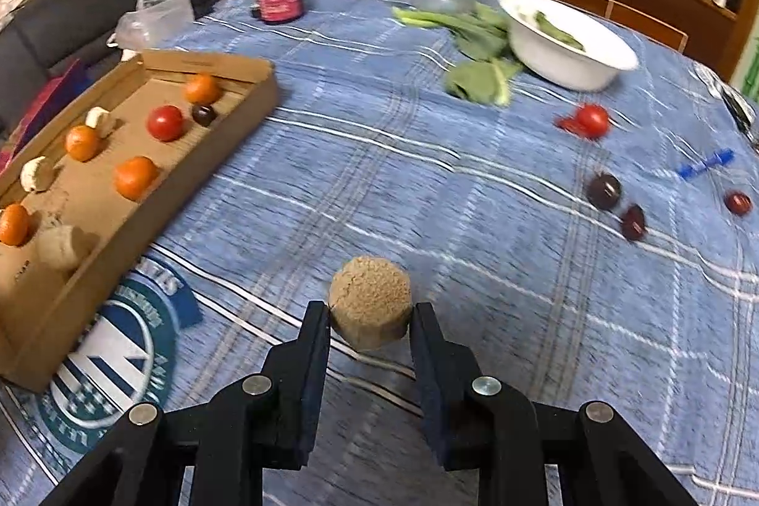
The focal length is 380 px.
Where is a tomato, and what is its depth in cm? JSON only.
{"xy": [167, 123], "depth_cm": 27.1}
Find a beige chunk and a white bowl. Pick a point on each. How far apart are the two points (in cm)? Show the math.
Beige chunk: at (369, 290), depth ≈ 11.8 cm
White bowl: at (588, 70), depth ≈ 28.3 cm
Offset in the image plane ≈ 25.2 cm
Depth offset = 28.3 − 11.8 = 16.5 cm
Total distance = √(offset in the image plane² + depth offset²) = √(25.2² + 16.5²) = 30.1 cm
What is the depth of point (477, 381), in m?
0.079
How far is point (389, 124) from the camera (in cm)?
28.4
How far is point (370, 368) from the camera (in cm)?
17.2
